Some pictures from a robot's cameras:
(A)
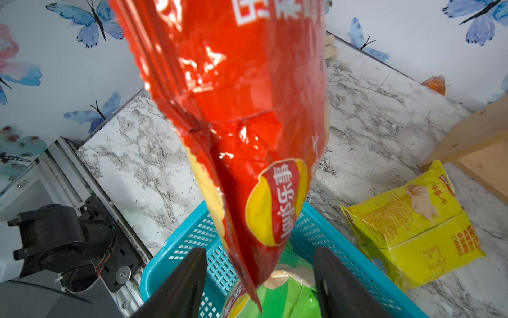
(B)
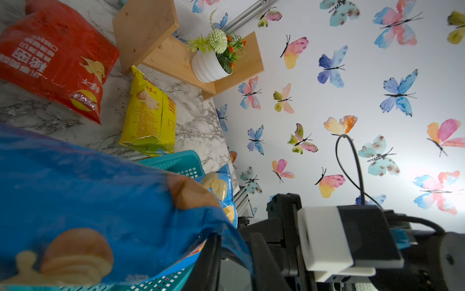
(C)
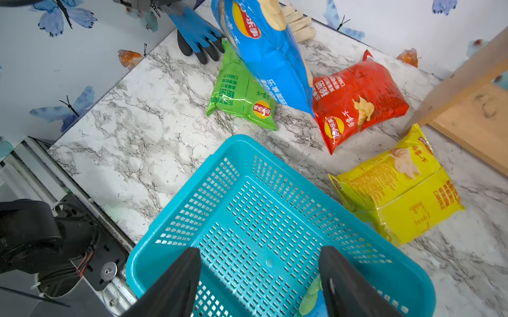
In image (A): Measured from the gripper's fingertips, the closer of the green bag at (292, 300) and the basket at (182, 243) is the green bag.
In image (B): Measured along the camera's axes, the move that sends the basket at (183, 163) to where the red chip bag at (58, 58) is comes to 15.6 centimeters to the left, 18.4 centimeters up and 18.2 centimeters back.
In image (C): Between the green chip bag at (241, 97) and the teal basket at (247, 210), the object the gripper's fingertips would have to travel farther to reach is the green chip bag.
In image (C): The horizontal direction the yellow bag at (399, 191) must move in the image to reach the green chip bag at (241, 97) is left.
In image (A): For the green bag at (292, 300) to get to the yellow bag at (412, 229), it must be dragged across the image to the right.
